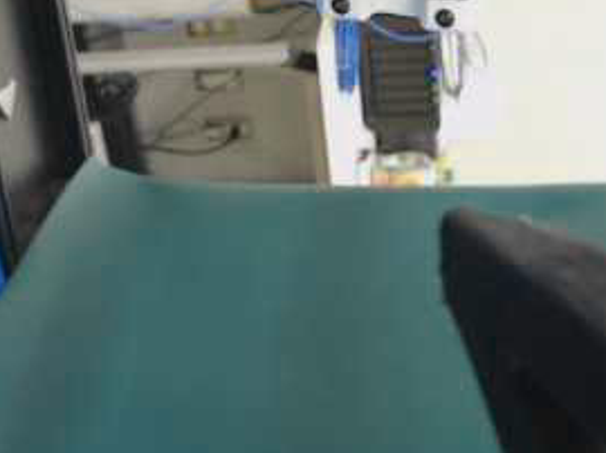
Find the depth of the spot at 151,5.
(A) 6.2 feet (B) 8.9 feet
B

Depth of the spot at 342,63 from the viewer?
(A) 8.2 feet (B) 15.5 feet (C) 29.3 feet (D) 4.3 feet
A

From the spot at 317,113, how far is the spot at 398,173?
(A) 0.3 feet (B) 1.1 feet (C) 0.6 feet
C

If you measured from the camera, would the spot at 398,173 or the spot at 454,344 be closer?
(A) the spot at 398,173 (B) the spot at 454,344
B

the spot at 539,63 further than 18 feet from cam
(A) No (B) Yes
A

